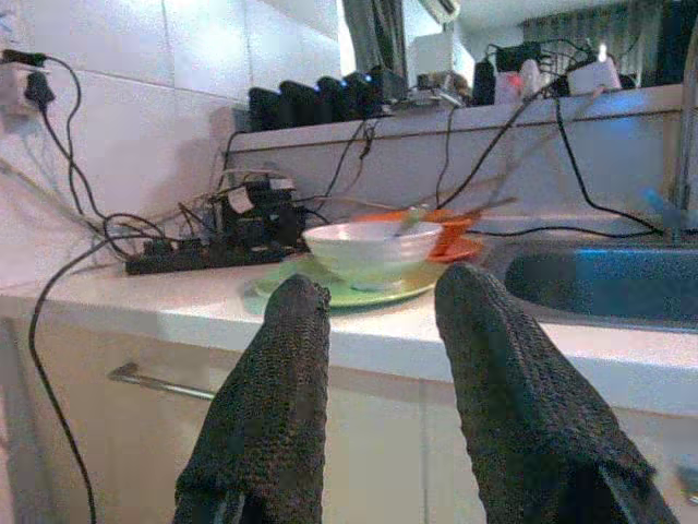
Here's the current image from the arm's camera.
Out of point (586, 84) and point (178, 143), which is closer in?
Answer: Of point (586, 84) and point (178, 143), the one in front from the camera's view is point (586, 84).
Out of point (663, 381) and point (347, 210), which is closer in?
Answer: Of point (663, 381) and point (347, 210), the one in front from the camera's view is point (663, 381).
Out of point (657, 416) and point (113, 246), which is closer in?
Answer: Of point (657, 416) and point (113, 246), the one in front from the camera's view is point (657, 416).
Compute the depth of point (660, 234) in camera coordinates. Answer in centimeters.
Answer: Point (660, 234) is at a depth of 68.6 centimetres.
